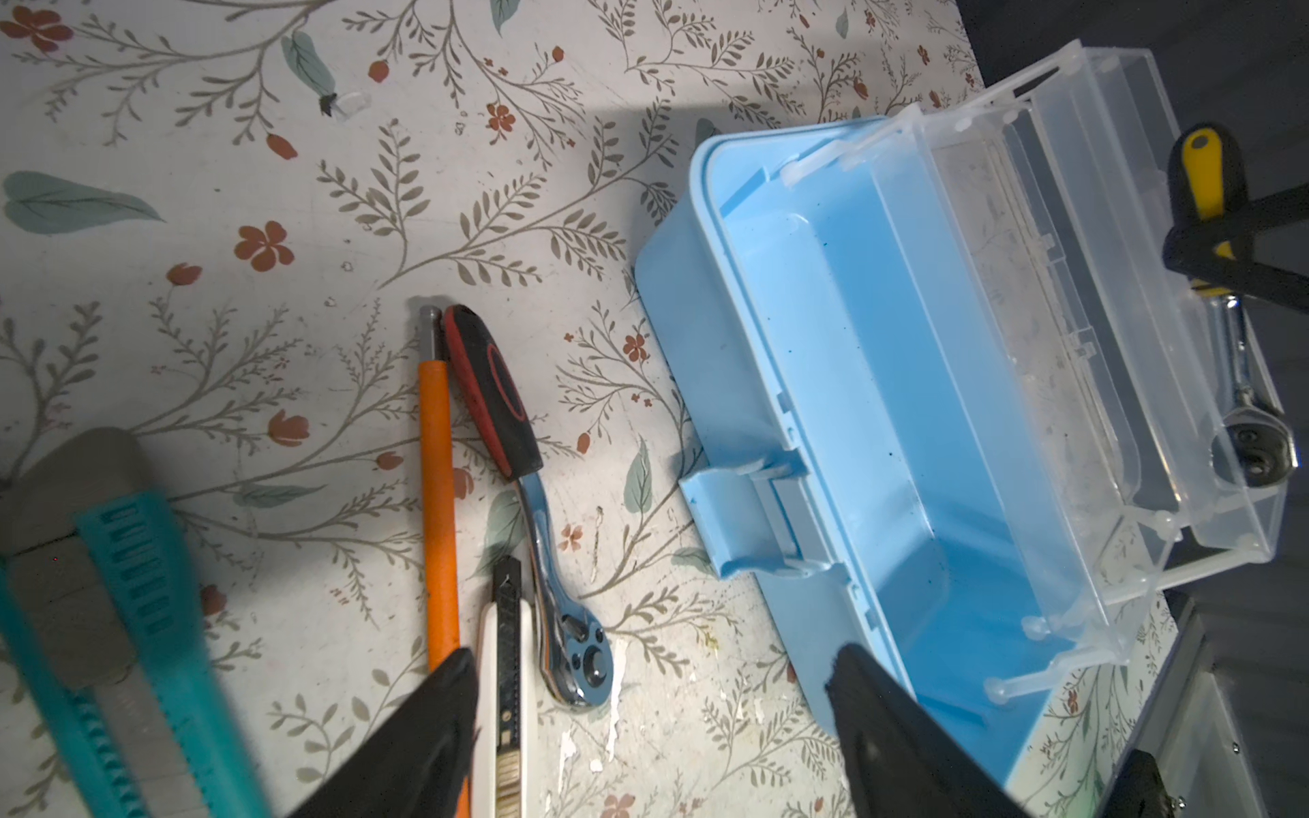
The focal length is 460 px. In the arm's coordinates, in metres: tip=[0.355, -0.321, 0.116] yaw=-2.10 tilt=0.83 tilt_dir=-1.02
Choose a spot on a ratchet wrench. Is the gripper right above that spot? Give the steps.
Ratchet wrench: at (575, 643)
Going straight down, the gripper lands at: (542, 612)
Gap right in the picture ≈ 0.011 m
Gap up in the picture ≈ -0.010 m
Picture right, in the arm's axes = (cos(yaw), sin(yaw)) = (cos(-2.10), sin(-2.10)) = (-0.505, -0.863)
Picture up, in the arm's axes = (-sin(yaw), cos(yaw)) = (0.863, -0.505)
Move = gap right × picture right + gap up × picture up = 0.011 × (-0.505, -0.863) + (-0.010) × (0.863, -0.505) = (-0.014, -0.004) m
Target = tip + move = (0.355, -0.321) + (-0.014, -0.004) = (0.341, -0.325) m
Distance to move = √((-0.014)² + (-0.004)²) = 0.015 m
Lined up (within 0.02 m)? 0.015 < 0.02, so yes
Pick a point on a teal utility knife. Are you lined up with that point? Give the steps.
Teal utility knife: at (129, 645)
Going straight down, the gripper lands at: (542, 612)
Gap right in the picture ≈ -0.109 m
Gap up in the picture ≈ 0.001 m
Picture right, in the arm's axes = (cos(yaw), sin(yaw)) = (cos(-2.10), sin(-2.10)) = (-0.505, -0.863)
Picture up, in the arm's axes = (-sin(yaw), cos(yaw)) = (0.863, -0.505)
Move = gap right × picture right + gap up × picture up = -0.109 × (-0.505, -0.863) + 0.001 × (0.863, -0.505) = (0.056, 0.094) m
Target = tip + move = (0.355, -0.321) + (0.056, 0.094) = (0.411, -0.227) m
Distance to move = √(0.056² + 0.094²) = 0.109 m
Lined up (within 0.02 m)? 0.109 ≥ 0.02, so no
